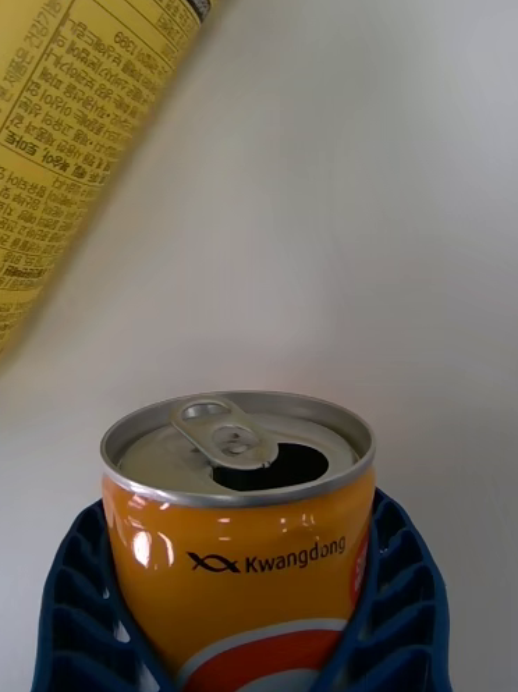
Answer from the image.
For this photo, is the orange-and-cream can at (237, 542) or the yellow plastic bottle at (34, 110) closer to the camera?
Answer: orange-and-cream can
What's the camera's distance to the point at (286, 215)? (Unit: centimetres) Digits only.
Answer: 15
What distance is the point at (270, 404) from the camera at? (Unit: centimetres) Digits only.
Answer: 15
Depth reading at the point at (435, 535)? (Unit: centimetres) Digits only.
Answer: 14
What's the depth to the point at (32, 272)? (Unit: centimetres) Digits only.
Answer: 14
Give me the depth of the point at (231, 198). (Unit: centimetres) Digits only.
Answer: 15
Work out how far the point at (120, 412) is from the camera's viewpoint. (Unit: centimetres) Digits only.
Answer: 17
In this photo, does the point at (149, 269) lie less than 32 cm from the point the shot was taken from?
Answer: yes
